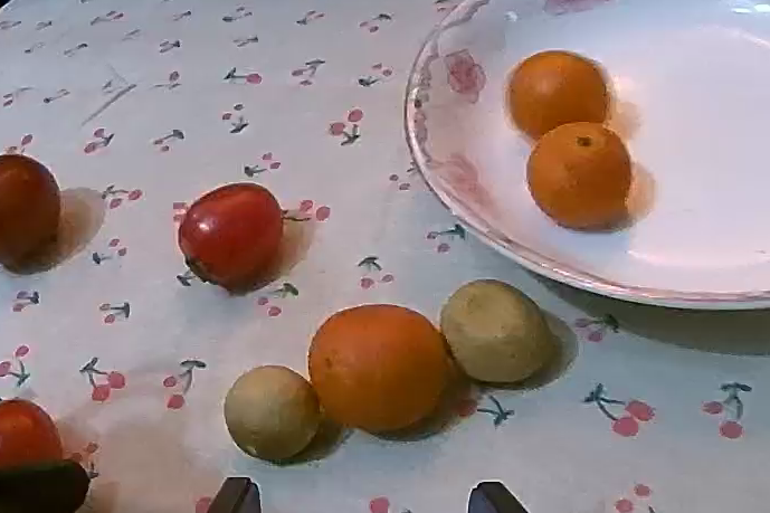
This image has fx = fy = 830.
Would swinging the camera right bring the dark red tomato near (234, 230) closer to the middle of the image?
no
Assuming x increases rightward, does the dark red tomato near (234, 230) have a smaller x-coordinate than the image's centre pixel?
yes
